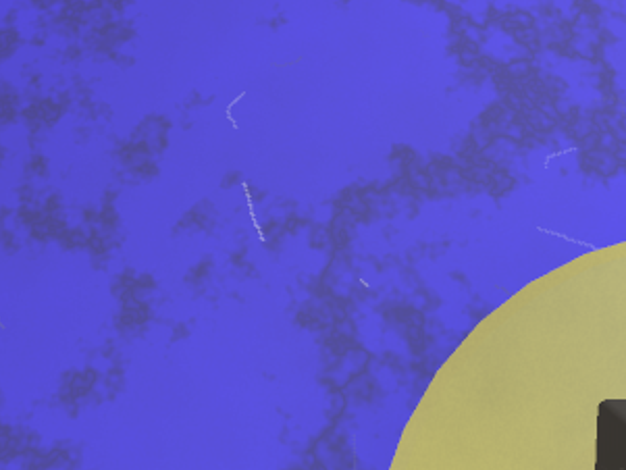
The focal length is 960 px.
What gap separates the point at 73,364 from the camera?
218 mm

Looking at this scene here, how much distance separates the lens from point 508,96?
242 mm

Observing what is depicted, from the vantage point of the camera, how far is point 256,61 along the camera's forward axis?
242 mm

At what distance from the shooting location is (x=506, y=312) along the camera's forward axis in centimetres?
20.4

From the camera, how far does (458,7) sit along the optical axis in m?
0.249

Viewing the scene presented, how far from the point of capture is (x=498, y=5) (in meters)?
0.249

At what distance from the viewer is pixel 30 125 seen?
234 mm
